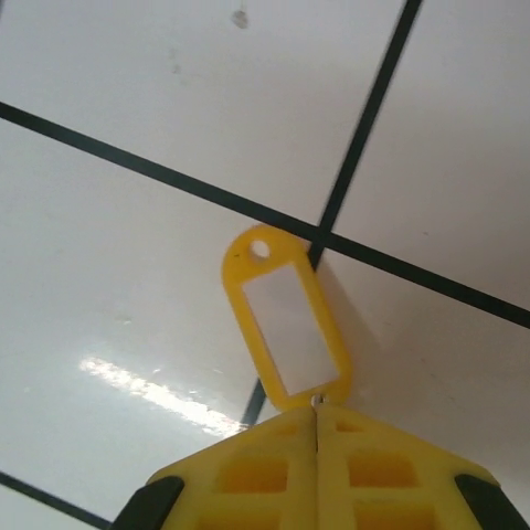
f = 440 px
(1) would the yellow key tag at 283,315 be more than 2 inches across
Solution: no
(2) how long the yellow key tag at 283,315 is (inches)?
Solution: 1.8 inches
(3) How far is the yellow key tag at 283,315 from me, looking through this camera (inches)?
Solution: 4.3 inches
